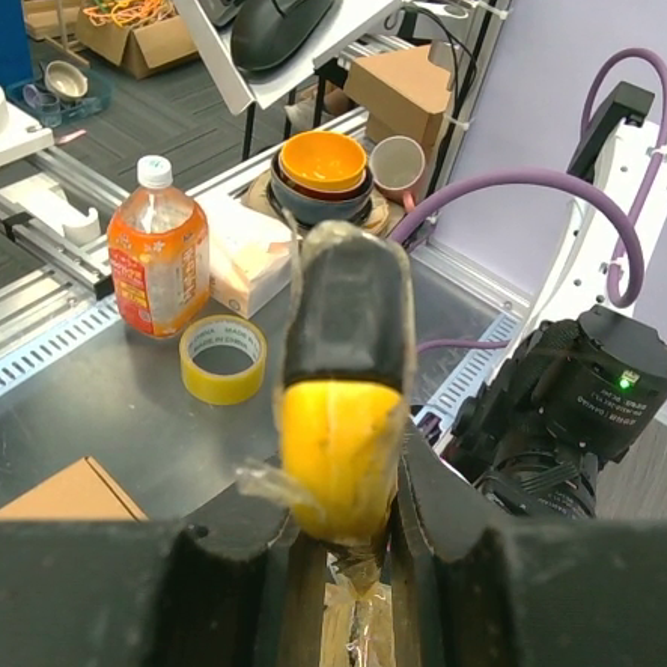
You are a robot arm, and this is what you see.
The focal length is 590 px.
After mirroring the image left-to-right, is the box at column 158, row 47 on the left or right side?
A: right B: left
A
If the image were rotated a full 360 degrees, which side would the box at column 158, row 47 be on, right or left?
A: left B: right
A
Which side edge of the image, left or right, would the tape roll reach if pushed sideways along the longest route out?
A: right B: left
A
